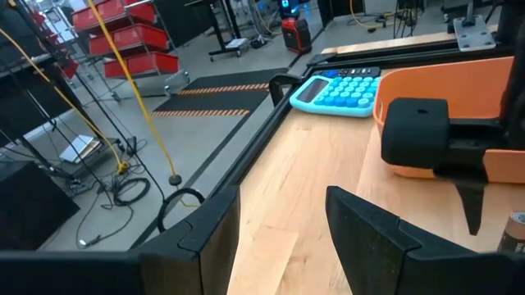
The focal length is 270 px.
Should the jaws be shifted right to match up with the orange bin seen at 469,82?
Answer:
Yes.
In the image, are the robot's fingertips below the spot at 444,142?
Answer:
Yes.
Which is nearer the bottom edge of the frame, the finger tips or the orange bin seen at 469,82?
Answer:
The finger tips.
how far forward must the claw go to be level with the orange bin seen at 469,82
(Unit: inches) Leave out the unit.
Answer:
9.5
